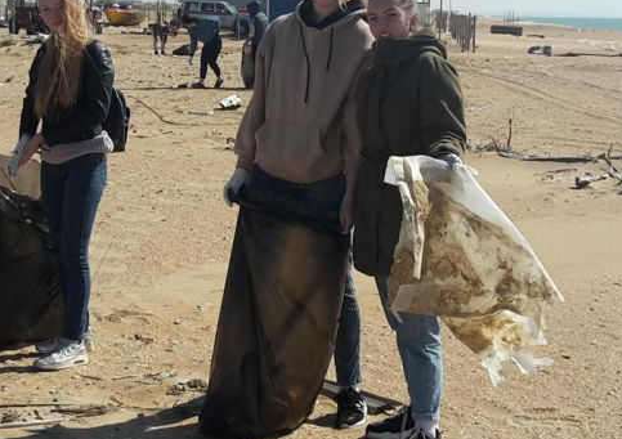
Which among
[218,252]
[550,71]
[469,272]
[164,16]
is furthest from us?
[164,16]

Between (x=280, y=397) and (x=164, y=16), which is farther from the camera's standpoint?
(x=164, y=16)

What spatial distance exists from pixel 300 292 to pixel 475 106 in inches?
575

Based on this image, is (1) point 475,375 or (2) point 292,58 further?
(1) point 475,375

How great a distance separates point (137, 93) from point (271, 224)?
49.8 ft

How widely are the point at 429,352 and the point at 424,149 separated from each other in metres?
0.77

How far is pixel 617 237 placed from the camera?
831cm

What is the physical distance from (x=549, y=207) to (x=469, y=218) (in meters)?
5.75

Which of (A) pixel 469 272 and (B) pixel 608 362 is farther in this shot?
(B) pixel 608 362

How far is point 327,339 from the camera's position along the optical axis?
4.36 meters

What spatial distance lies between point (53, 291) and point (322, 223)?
1.72 m

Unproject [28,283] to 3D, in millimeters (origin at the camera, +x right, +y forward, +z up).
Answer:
(-1387, 5266, -318)

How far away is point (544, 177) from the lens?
427 inches

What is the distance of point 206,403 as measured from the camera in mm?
4375

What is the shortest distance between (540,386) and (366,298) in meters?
1.73

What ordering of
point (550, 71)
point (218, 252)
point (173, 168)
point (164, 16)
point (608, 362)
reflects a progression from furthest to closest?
1. point (164, 16)
2. point (550, 71)
3. point (173, 168)
4. point (218, 252)
5. point (608, 362)

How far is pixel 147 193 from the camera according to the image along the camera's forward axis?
9755mm

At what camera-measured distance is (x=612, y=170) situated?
34.8ft

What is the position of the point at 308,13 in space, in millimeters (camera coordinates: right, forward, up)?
(-10, 4300, 822)

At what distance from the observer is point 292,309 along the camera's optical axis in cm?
430

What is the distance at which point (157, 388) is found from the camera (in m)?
4.96

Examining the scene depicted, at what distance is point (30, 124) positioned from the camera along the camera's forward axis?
509cm

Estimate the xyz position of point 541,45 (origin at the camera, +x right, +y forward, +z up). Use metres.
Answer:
(9.17, 43.65, 6.94)
